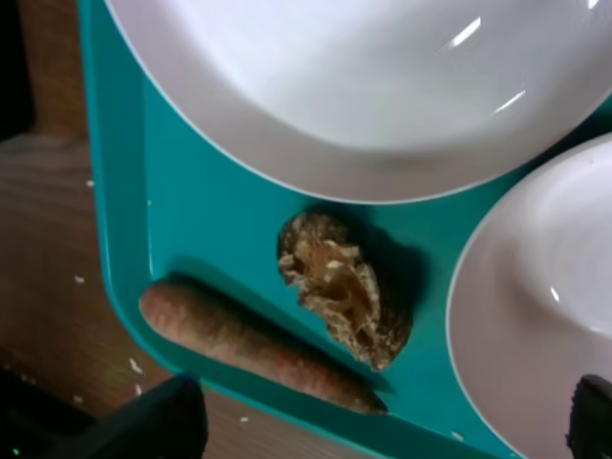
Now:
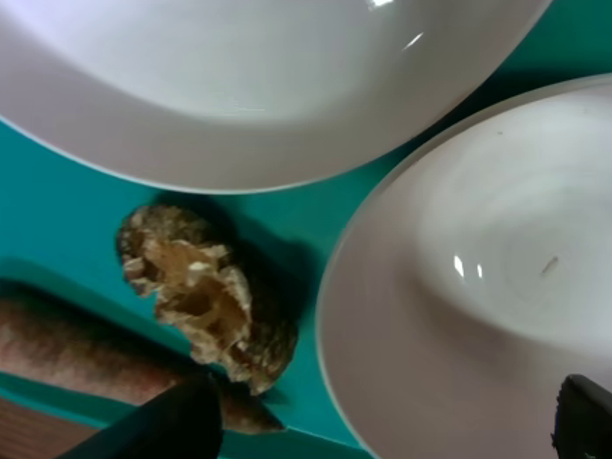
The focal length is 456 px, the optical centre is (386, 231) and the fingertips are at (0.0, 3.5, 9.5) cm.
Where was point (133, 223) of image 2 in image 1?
[294, 226]
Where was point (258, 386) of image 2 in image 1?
[379, 364]
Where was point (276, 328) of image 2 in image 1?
[399, 314]
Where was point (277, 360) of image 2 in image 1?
[398, 341]
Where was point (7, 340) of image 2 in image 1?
[183, 317]
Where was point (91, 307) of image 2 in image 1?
[240, 297]
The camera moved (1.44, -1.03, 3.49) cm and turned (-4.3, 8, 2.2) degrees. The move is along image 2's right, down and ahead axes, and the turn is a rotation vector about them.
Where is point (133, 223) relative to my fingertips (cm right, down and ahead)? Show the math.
In image 1: (294, 226)
Lens distortion: small
With the camera's turn undone = (294, 226) rotated by (4.3, -8, -2.2) degrees = (224, 196)
Disparity in x = 224 - 133 = 91 px
Pixels from centre = 224 - 386 = -162 px
Depth = (focal length * move right - pixels from centre * move ahead) / disparity = (456 * 1.44 - (-162) * 3.49) / 91 = (656.64 - (-565.38)) / 91 = 1222.02 / 91 = 13.4 cm
Right of the camera = (x - centre x) * depth / focal length = (133 - 386) * 13.4 / 456 = -7.4 cm
Down from the camera = (y - centre y) * depth / focal length = (223 - 231) * 13.4 / 456 = -0.2 cm
From the fingertips = (right, down, depth) - fingertips = (-7.4, -0.2, 13.4) - (0.0, 3.5, 9.5) = (-7.4, -3.7, 3.9) cm
Would closing now pinch that exact spot? no
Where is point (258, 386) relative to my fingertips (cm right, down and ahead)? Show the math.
In image 1: (379, 364)
Lens distortion: small
With the camera's turn undone = (379, 364) rotated by (4.3, -8, -2.2) degrees = (320, 330)
Disparity in x = 320 - 258 = 62 px
Pixels from centre = 320 - 386 = -66 px
Depth = (focal length * move right - pixels from centre * move ahead) / disparity = (456 * 1.44 - (-66) * 3.49) / 62 = (656.64 - (-230.34)) / 62 = 886.98 / 62 = 14.3 cm
Right of the camera = (x - centre x) * depth / focal length = (258 - 386) * 14.3 / 456 = -4.0 cm
Down from the camera = (y - centre y) * depth / focal length = (386 - 231) * 14.3 / 456 = 4.9 cm
From the fingertips = (right, down, depth) - fingertips = (-4.0, 4.9, 14.3) - (0.0, 3.5, 9.5) = (-4.0, 1.4, 4.8) cm
Would closing now pinch that exact spot? no
